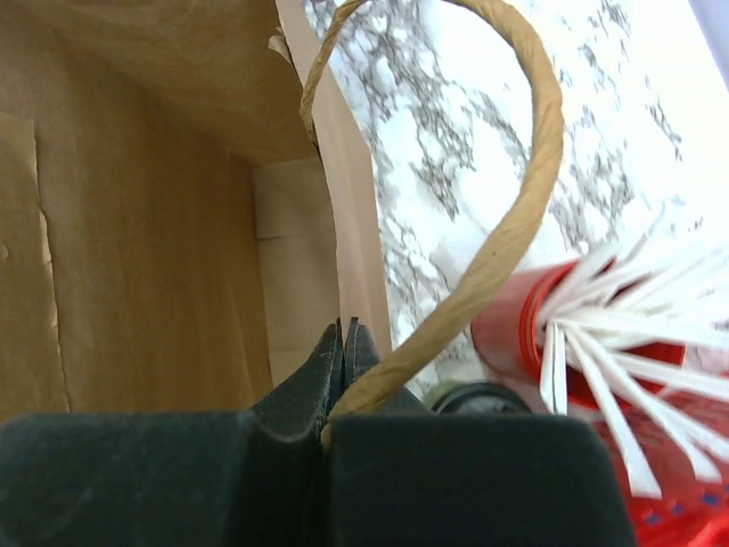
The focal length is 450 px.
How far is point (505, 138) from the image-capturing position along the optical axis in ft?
1.51

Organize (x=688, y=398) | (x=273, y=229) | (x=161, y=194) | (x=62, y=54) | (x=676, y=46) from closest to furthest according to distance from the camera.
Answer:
1. (x=62, y=54)
2. (x=161, y=194)
3. (x=688, y=398)
4. (x=273, y=229)
5. (x=676, y=46)

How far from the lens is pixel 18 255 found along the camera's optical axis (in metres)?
0.17

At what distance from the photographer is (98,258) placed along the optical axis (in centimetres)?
20.3

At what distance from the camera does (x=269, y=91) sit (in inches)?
10.53

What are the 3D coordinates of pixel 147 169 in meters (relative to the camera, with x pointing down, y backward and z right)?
(-0.060, -0.251, -0.124)

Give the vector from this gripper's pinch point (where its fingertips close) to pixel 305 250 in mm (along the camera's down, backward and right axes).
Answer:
(-43, -252, -49)

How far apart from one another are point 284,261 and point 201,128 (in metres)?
0.14

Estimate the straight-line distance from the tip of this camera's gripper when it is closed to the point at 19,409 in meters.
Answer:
0.12

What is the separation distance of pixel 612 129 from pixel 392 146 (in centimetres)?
23.4

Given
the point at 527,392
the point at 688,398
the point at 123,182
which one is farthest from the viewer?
the point at 527,392

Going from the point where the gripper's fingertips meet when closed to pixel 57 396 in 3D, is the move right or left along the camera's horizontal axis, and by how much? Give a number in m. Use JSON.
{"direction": "left", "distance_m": 0.113}

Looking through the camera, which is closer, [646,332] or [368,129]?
[646,332]

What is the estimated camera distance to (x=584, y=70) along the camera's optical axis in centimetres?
46.9

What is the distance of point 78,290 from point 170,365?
7.2cm

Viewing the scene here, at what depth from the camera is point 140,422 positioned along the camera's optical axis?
3.4cm

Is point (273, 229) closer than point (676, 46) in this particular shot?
Yes

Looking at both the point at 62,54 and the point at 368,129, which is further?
the point at 368,129

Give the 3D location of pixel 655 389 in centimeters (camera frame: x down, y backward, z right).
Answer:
(7.7, -29.9, 19.5)

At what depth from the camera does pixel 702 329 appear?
0.27 metres

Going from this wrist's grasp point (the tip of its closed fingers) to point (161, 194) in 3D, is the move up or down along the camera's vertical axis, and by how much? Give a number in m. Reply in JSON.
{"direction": "up", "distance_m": 0.067}

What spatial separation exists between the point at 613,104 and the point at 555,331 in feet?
0.92

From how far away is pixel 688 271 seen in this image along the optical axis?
274mm

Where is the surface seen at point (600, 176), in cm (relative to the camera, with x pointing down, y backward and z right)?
(-10.4, -46.2, 24.3)

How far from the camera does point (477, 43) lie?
46.6 cm

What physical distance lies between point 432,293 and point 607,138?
0.815ft

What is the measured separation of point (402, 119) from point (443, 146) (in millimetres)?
51
